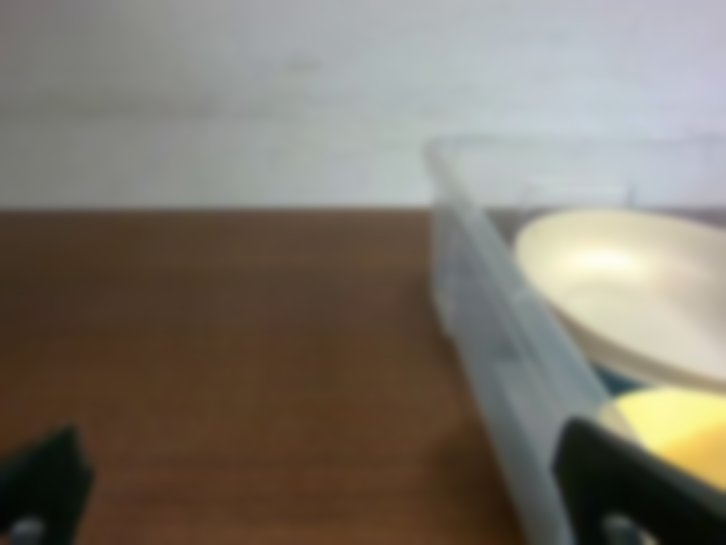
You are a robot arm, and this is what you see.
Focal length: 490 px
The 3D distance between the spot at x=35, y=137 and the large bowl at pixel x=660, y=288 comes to 684 mm.
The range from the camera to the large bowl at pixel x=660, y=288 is 408 mm.
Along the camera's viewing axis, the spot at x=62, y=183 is 602 mm out.
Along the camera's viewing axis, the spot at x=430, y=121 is 588 mm out.
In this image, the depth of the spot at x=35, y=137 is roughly 572 mm.
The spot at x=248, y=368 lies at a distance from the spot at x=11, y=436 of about 160 mm.
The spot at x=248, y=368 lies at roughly 365 mm from the camera.
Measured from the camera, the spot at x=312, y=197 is 627 mm away.
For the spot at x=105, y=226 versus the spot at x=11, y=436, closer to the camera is the spot at x=11, y=436.
